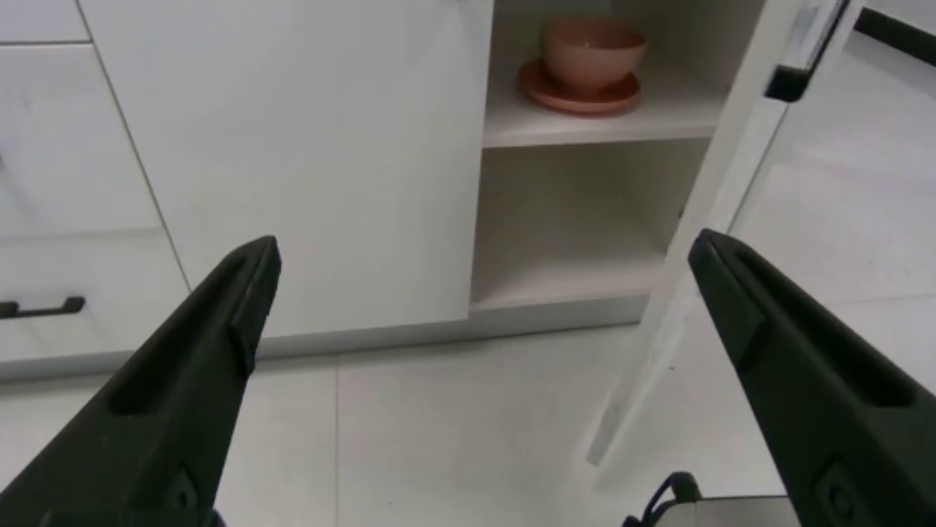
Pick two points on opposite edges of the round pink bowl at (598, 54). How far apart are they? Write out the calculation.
Real size ≈ 12.9 cm
Opposite edges: (542, 54), (642, 54)
Size in the image = 642 - 542 = 100 px
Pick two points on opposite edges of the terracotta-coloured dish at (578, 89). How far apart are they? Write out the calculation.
Real size ≈ 16.5 cm
Opposite edges: (517, 79), (638, 100)
Size in the image = √((638 - 517)² + (100 - 79)²) = 123 px
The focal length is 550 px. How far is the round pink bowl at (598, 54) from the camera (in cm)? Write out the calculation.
Distance from the camera = focal length × real size / size in the image = 550 × 12.9 / 100 = 71.0 cm
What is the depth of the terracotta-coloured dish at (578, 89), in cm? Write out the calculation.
Distance from the camera = focal length × real size / size in the image = 550 × 16.5 / 123 = 73.8 cm
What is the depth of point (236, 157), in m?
0.62
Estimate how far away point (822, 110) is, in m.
1.68
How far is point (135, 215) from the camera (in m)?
0.65
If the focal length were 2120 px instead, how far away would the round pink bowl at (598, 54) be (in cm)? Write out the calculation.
Distance from the camera = focal length × real size / size in the image = 2120 × 12.9 / 100 = 273.5 cm
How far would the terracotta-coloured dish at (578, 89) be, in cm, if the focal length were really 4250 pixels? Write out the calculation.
Distance from the camera = focal length × real size / size in the image = 4250 × 16.5 / 123 = 570.1 cm
